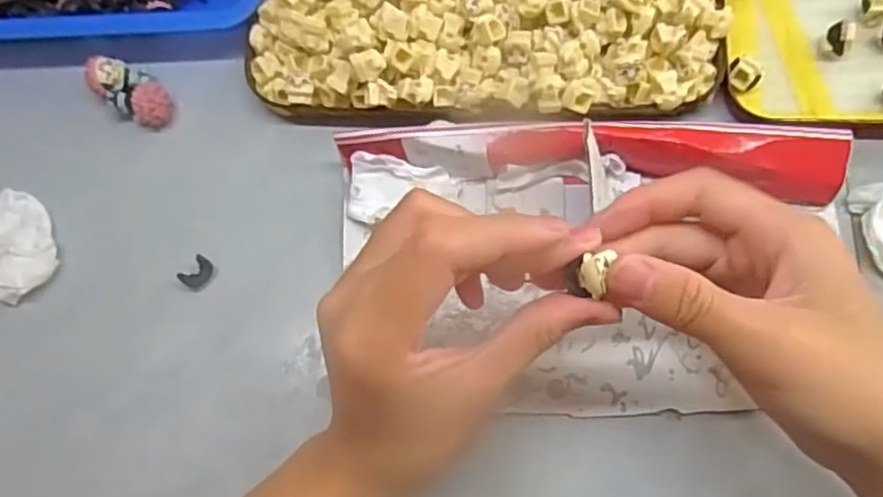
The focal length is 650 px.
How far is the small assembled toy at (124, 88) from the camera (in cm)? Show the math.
Endpoints: (84, 72), (174, 114)
True size: about 5.0 cm
Size in the image = sqrt((174 - 84)^2 + (114 - 72)^2) = 99 px
Distance = focal length * true size / size in the image = 650 * 5.0 / 99 = 32.8 cm
